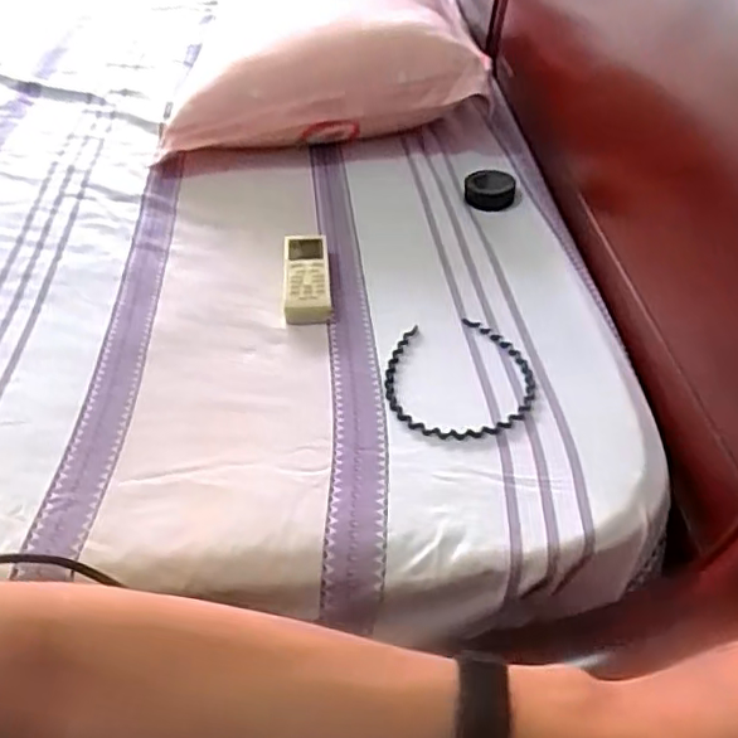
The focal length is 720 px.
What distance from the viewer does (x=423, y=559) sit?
0.476 meters

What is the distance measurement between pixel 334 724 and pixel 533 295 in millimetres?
646

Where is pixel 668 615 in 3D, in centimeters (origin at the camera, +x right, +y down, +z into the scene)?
(19.7, 16.2, 47.8)

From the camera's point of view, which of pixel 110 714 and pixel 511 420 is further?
pixel 511 420

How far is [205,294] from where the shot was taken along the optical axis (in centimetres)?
69.2

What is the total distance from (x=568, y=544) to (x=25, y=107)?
101.2 centimetres

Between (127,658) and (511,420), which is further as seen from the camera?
(511,420)

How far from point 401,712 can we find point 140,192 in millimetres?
733

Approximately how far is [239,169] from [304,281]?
1.009ft

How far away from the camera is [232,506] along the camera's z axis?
50.3 cm

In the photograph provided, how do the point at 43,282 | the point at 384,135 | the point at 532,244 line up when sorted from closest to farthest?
the point at 43,282 < the point at 532,244 < the point at 384,135

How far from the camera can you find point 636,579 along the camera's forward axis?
512 mm

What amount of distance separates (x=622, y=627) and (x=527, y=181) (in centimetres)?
54.9

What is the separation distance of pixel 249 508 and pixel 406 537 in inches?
4.33

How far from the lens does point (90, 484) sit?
0.530 metres

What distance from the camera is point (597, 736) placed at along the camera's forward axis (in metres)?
0.302

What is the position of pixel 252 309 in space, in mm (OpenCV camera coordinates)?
(-109, -56, 681)

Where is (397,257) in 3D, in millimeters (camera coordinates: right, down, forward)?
(39, -155, 1007)

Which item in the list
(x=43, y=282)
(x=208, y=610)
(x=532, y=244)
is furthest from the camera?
(x=532, y=244)

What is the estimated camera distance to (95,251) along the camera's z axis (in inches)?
30.68

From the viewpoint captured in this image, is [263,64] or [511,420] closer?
[511,420]

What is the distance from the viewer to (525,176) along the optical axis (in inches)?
34.48

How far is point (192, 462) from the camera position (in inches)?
21.10
